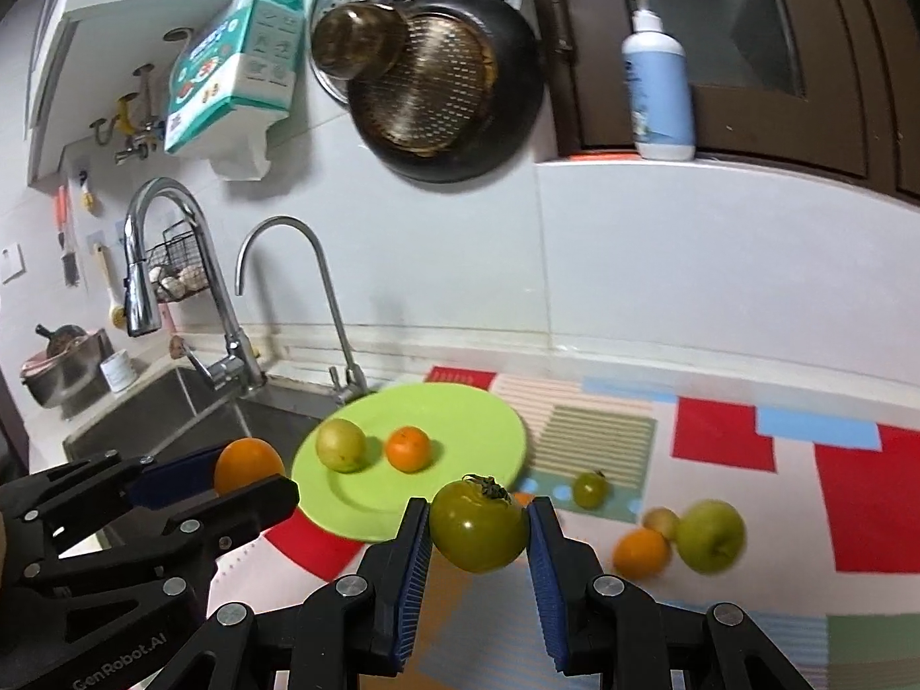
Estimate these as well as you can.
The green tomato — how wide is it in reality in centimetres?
It measures about 2.9 centimetres.
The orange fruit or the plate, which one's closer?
That's the orange fruit.
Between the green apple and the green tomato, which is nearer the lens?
Closer: the green tomato
